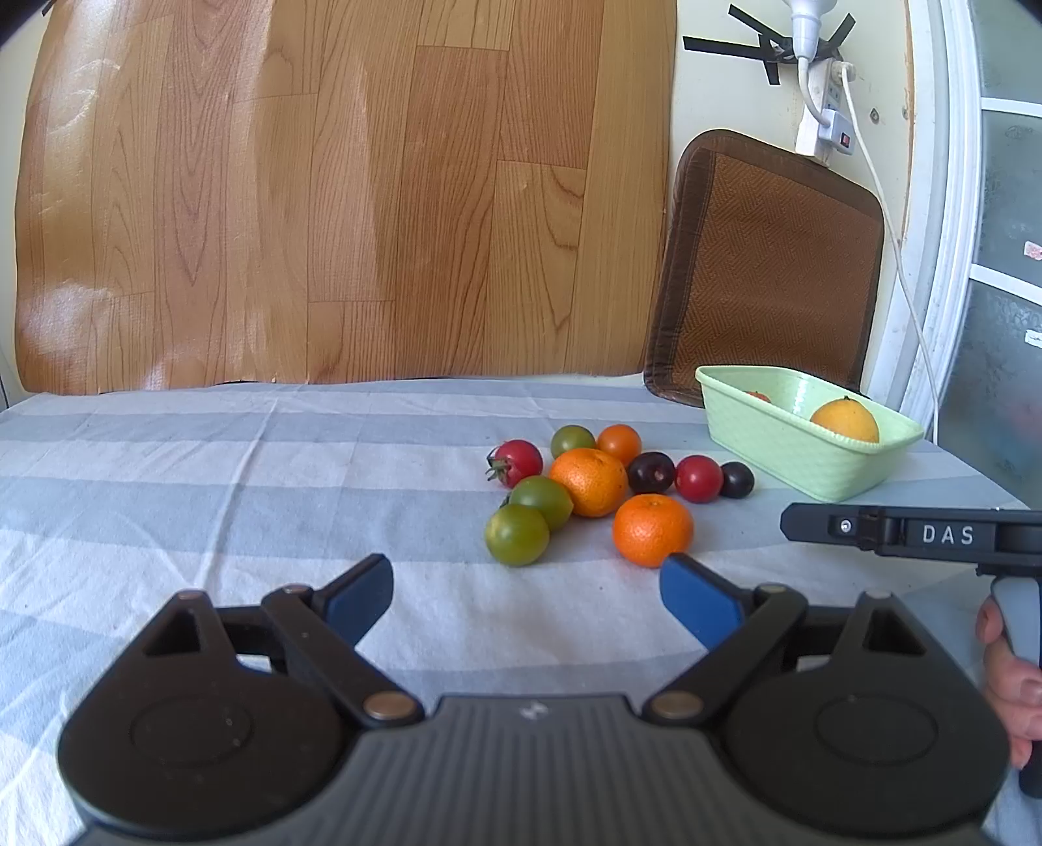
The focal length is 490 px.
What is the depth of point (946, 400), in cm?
52.9
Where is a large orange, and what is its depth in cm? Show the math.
Pixel: (652, 527)
Opposite edges: (617, 548), (686, 508)
Size in the image = √((686 - 617)² + (548 - 508)²) = 80 px
True size ≈ 3.8 cm
Depth = focal length × true size / size in the image = 490 × 3.8 / 80 = 23.3 cm
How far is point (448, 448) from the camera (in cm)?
31.8
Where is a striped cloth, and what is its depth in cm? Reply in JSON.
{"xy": [233, 492], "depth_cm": 23.5}
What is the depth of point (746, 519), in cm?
27.0
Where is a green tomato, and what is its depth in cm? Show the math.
Pixel: (515, 533)
Opposite edges: (485, 530), (549, 539)
Size in the image = √((549 - 485)² + (539 - 530)²) = 65 px
True size ≈ 2.8 cm
Depth = focal length × true size / size in the image = 490 × 2.8 / 65 = 21.1 cm
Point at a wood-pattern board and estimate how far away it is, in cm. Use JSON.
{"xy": [254, 189], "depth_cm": 35.9}
